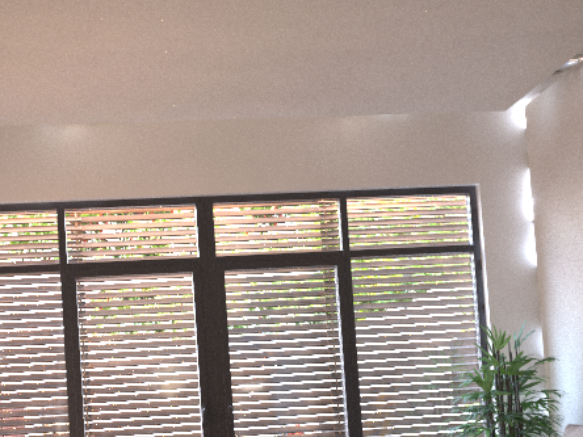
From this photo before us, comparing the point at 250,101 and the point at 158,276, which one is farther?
the point at 158,276

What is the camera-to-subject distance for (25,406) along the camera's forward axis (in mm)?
9042

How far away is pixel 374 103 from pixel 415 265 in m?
1.52

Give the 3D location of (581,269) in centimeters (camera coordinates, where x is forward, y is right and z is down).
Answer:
(877, 218, 39)

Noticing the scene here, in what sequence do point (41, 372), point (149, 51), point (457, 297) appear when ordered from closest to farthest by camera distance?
point (149, 51)
point (41, 372)
point (457, 297)

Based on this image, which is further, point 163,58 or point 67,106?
point 67,106

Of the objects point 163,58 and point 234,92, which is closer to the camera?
point 163,58

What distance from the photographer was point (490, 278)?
9.60 metres

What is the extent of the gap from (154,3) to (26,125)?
3.05 meters

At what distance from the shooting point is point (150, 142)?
30.8ft

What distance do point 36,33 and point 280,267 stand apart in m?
3.26

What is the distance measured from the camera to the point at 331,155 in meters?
9.58

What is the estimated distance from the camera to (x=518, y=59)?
8090mm

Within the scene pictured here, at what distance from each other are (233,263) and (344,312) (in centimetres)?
100

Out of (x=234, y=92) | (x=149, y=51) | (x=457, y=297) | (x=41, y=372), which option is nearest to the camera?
(x=149, y=51)

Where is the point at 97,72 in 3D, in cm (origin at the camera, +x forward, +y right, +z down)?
(772, -126, -94)

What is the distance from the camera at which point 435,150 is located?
972cm

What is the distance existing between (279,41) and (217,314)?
2.76 metres

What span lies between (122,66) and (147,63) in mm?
164

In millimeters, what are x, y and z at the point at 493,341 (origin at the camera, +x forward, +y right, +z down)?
(8818, 1536, 940)

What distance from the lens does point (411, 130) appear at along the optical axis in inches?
382

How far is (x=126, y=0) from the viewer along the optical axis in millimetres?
6472

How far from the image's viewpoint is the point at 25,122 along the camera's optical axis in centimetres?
883
